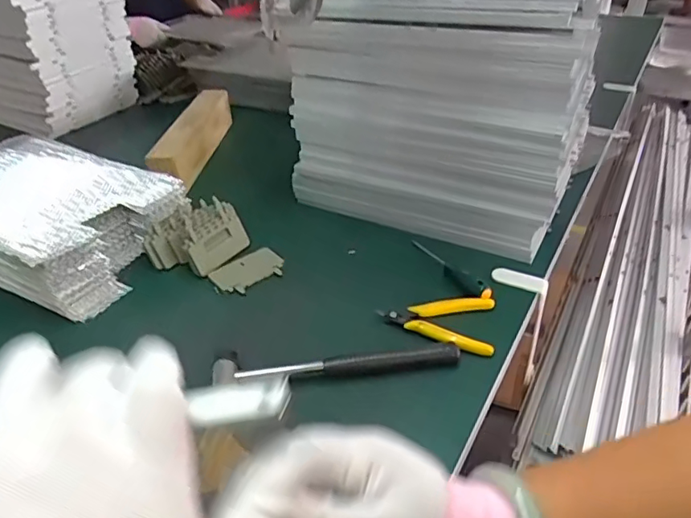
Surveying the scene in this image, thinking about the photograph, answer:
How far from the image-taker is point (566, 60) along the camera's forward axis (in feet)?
1.752

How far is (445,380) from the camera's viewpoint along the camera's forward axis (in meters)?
0.518

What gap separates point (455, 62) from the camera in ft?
1.847

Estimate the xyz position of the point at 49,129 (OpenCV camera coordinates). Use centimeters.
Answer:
(-54.1, -23.7, 100.4)

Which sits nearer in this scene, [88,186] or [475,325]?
[475,325]

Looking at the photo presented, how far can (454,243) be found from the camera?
69.4 centimetres

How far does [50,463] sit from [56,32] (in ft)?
3.303

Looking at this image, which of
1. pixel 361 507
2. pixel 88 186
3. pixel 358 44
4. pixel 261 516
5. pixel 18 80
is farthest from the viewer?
pixel 18 80

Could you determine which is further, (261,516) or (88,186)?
(88,186)

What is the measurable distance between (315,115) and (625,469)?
50.7cm

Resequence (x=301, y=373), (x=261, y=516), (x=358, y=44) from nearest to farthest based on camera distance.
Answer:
1. (x=261, y=516)
2. (x=301, y=373)
3. (x=358, y=44)

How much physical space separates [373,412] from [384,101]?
34.1 cm

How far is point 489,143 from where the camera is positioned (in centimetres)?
59.6

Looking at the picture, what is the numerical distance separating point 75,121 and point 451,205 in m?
0.753

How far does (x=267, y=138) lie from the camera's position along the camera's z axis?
0.985 m

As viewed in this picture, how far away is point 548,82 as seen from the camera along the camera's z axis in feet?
1.820

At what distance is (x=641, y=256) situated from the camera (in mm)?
847

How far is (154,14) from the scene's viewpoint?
163.7 centimetres

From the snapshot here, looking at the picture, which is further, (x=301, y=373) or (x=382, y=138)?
(x=382, y=138)

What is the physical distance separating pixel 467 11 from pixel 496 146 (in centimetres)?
14.1

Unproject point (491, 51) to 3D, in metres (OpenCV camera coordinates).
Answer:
(0.144, -0.205, 0.542)

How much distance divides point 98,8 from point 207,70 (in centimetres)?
21.8

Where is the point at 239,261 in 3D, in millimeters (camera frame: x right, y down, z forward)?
(-131, 3, 675)
